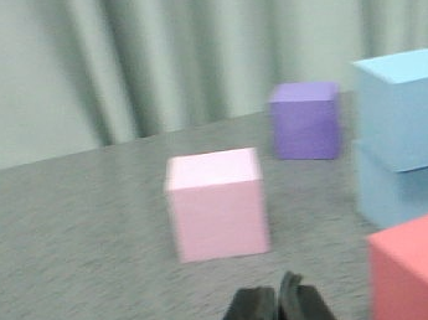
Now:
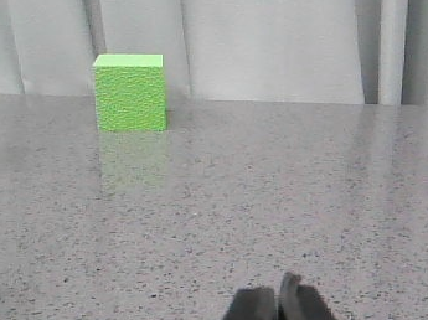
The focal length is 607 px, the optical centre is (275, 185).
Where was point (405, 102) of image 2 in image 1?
[140, 133]
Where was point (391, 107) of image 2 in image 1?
[127, 145]
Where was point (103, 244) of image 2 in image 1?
out of view
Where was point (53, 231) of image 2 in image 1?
out of view
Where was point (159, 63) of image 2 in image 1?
out of view
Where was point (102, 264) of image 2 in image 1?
out of view
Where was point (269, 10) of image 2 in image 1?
out of view
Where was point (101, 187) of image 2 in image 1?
out of view
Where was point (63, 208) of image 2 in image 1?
out of view
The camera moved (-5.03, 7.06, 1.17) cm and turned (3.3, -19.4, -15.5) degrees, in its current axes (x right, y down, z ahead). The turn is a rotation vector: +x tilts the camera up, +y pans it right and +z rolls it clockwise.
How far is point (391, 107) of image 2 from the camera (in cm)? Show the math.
In image 1: (127, 145)
Lens distortion: small
Corrected for the turn = (127, 145) rotated by (-3.3, 19.4, 15.5) degrees = (344, 171)
Shift in y = 171 − 107 = 64 px
Pixels from centre = 171 − 185 = -14 px
Depth = (focal length × move down − pixels from centre × move ahead) ÷ shift = (607 × 7.06 − (-14) × 1.17) ÷ 64 = (4285.42 − (-16.38)) ÷ 64 = 4301.8 ÷ 64 = 67.2 cm
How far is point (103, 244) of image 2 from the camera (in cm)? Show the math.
In image 1: out of view, so can't triangulate
Depth by eye ≈ 35.2 cm
